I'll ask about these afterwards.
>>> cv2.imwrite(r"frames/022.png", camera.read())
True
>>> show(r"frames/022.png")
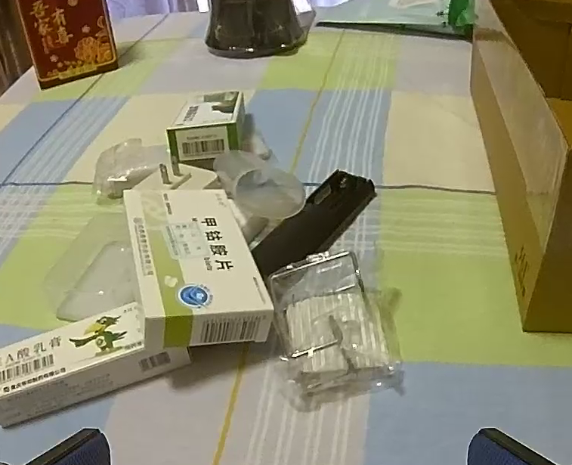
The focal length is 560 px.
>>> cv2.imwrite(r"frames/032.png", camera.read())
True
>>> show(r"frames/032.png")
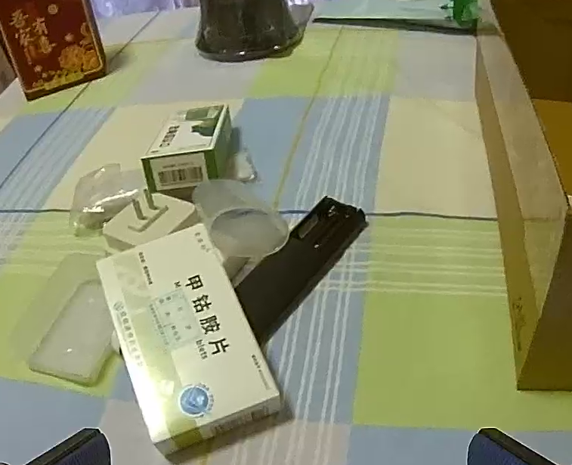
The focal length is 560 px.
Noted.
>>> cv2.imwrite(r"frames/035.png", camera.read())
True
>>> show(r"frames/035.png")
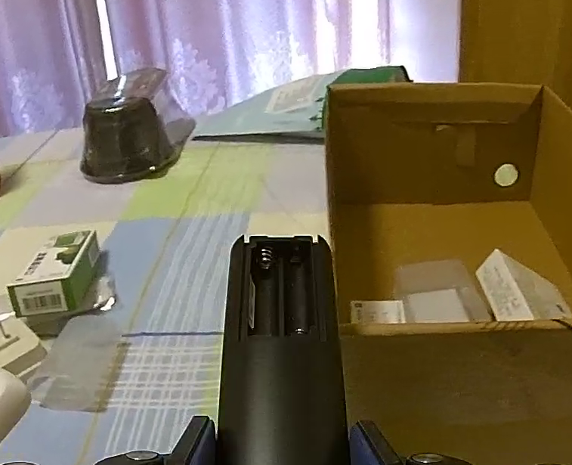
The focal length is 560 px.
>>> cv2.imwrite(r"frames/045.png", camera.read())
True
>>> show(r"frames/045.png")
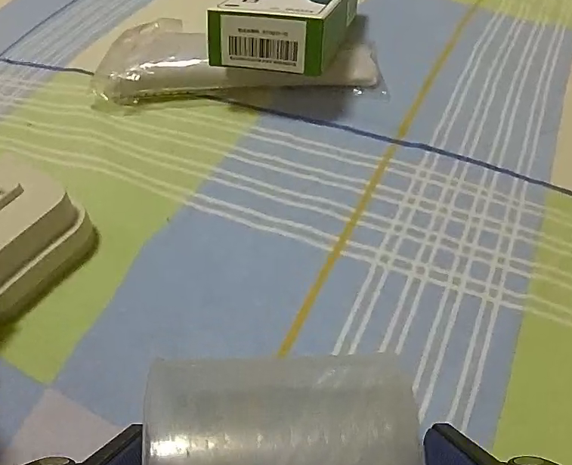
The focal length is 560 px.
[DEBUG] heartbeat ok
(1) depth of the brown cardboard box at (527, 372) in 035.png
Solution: Looks like 23.4 cm.
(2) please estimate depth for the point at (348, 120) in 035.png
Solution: It's 51.6 cm away.
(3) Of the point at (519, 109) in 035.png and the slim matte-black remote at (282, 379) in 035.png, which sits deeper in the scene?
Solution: That's the point at (519, 109) in 035.png.
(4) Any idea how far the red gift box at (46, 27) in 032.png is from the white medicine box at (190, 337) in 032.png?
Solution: approx 47.3 cm
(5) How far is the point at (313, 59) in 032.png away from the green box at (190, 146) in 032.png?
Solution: 25.6 cm
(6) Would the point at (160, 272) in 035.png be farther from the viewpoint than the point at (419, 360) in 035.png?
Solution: yes
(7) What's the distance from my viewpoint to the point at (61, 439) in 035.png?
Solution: Approximately 34.3 cm.
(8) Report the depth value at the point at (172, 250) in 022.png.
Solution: It's roughly 32.4 cm from the lens.
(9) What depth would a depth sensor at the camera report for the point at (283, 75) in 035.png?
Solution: 160.6 cm or so.
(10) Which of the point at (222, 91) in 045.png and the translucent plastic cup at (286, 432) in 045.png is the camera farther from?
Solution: the point at (222, 91) in 045.png
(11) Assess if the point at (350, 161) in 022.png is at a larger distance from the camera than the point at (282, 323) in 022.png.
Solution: yes
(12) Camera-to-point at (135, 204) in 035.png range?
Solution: 60.8 cm.
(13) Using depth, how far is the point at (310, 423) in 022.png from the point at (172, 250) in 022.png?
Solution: I'd say 12.6 cm.
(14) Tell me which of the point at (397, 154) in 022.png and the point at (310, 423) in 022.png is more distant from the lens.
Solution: I'd go with the point at (397, 154) in 022.png.
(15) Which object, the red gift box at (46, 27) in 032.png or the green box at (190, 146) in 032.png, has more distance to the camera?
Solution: I'd go with the red gift box.
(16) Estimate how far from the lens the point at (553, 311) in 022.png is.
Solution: I'd estimate 30.4 cm.
